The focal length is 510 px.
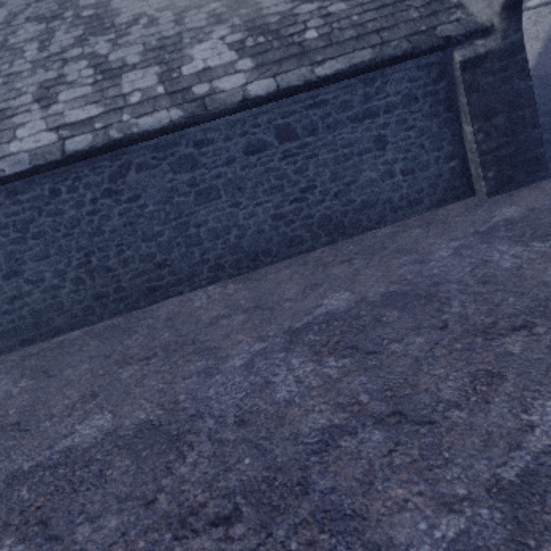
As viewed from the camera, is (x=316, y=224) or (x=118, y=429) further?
(x=316, y=224)

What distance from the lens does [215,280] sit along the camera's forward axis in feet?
29.7

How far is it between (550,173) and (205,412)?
24.4 feet

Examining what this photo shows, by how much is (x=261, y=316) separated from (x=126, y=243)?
9.44 ft

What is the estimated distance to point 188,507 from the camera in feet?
14.9

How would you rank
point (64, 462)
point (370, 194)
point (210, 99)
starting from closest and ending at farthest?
point (64, 462)
point (210, 99)
point (370, 194)

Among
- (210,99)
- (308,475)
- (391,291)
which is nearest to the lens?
(308,475)

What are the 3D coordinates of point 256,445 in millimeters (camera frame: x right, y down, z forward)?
(-165, 1490, 4944)

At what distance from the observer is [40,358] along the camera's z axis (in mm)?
8398

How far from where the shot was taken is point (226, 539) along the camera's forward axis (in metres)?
4.13

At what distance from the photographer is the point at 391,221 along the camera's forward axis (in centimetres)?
911

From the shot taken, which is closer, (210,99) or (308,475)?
(308,475)

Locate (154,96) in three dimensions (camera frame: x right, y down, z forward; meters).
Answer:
(-2.02, -3.03, 8.17)

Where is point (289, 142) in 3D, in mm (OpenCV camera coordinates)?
(250, -2299, 8385)

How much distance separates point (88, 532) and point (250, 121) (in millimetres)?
5956

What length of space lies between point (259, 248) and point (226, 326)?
2.01 m

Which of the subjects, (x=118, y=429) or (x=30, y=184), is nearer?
(x=118, y=429)

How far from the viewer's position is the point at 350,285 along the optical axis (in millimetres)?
7368

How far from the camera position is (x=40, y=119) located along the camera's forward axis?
8.24 metres

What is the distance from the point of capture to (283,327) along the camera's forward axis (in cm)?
682

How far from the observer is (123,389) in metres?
6.65

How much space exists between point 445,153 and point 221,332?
5052 mm

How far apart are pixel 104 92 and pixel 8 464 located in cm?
565
